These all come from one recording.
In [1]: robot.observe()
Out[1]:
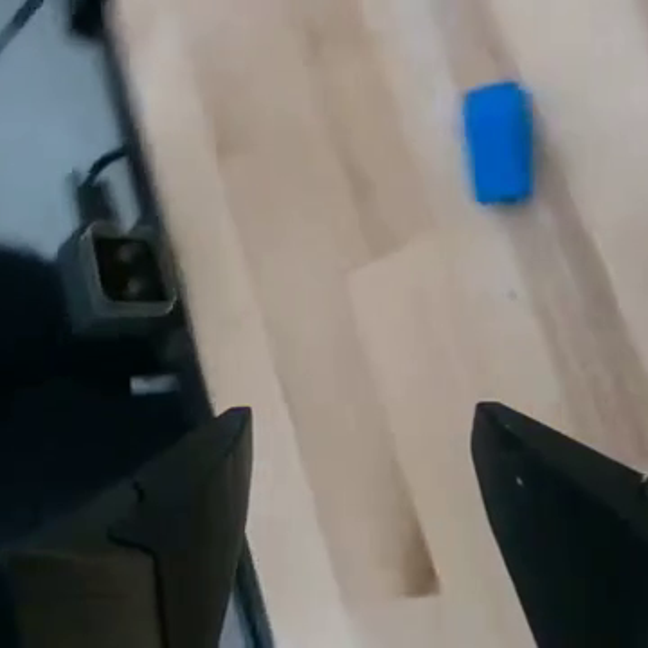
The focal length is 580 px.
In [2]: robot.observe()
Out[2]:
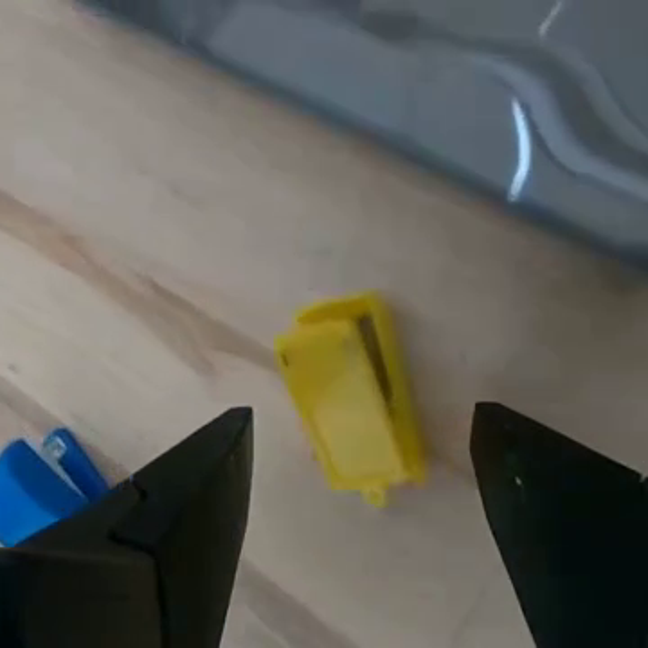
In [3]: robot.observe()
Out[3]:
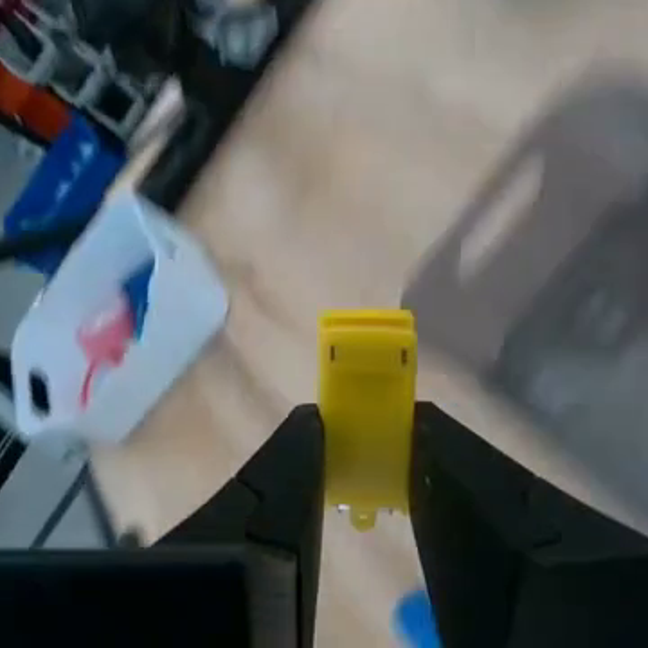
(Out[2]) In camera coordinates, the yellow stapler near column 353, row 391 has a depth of 10 cm.
